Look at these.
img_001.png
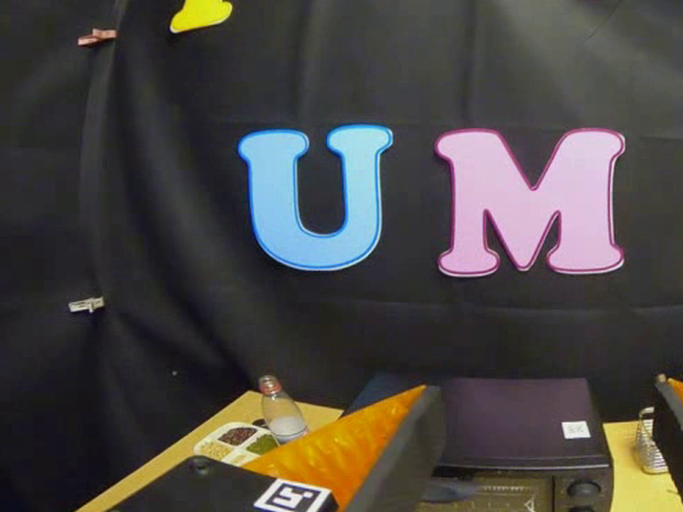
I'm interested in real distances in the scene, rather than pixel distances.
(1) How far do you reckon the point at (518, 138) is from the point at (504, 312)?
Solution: Close to 36.8 centimeters.
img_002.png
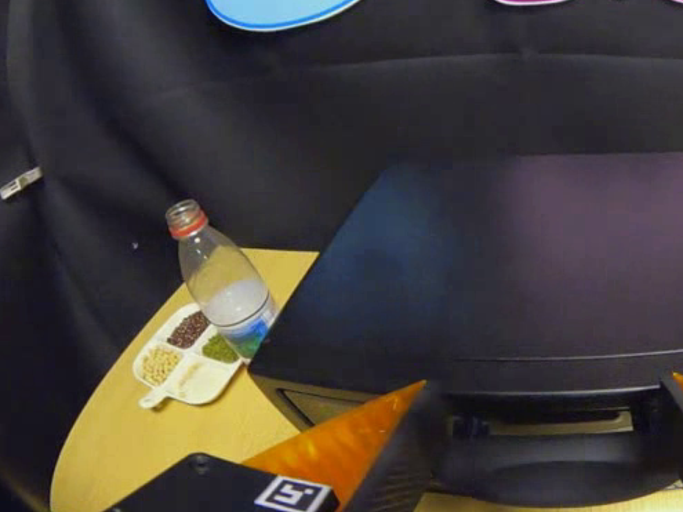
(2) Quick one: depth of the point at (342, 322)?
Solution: Depth: 21.0 centimeters.
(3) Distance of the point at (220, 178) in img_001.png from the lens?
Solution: It's about 92.4 centimeters away.
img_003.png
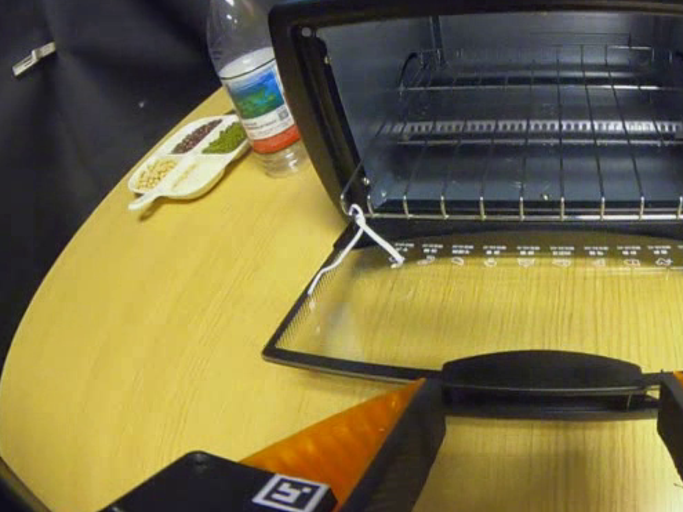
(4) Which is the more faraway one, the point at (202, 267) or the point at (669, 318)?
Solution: I think the point at (202, 267).
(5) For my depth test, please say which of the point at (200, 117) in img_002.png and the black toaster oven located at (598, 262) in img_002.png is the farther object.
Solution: The point at (200, 117) in img_002.png is the more distant one.
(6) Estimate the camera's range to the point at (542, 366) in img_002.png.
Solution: Looks like 15.2 centimeters.
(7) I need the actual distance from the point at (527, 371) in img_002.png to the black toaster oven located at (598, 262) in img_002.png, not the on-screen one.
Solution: Approximately 8.1 centimeters.
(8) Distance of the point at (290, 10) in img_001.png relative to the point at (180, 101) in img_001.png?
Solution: Roughly 33.9 centimeters.
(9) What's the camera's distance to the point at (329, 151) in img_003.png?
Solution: It's about 27.0 centimeters away.
